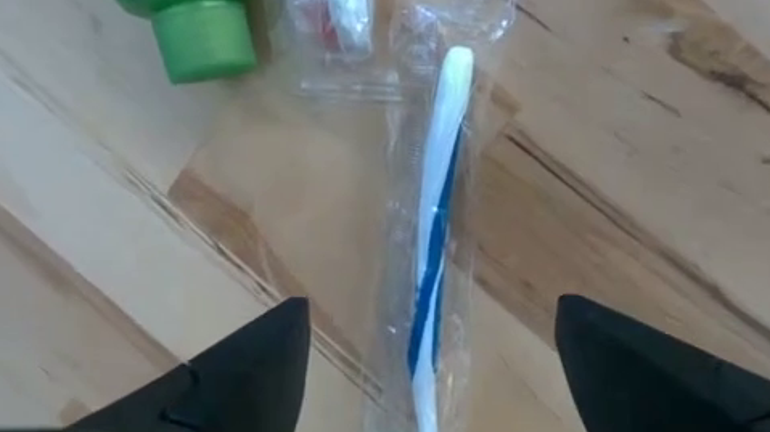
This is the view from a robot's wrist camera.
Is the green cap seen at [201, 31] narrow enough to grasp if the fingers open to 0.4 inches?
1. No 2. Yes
1
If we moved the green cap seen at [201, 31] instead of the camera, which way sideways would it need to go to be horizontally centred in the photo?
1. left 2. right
2
